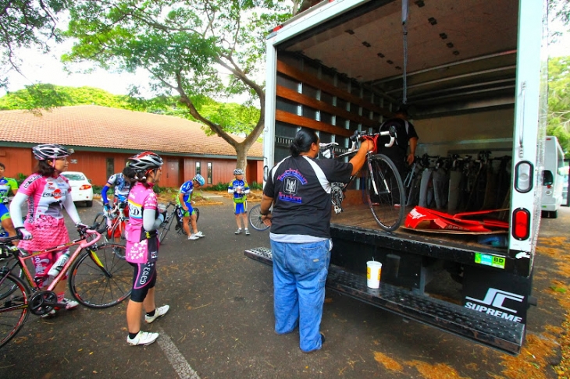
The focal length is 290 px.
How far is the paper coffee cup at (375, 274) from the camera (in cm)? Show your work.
Edge pixels: (374, 260), (374, 289)
Actual size ≈ 25.5 cm
Size in pixels = 289 − 260 = 29 px
Depth = focal length × actual size ÷ size in pixels = 290 × 25.5 ÷ 29 = 255.0 cm
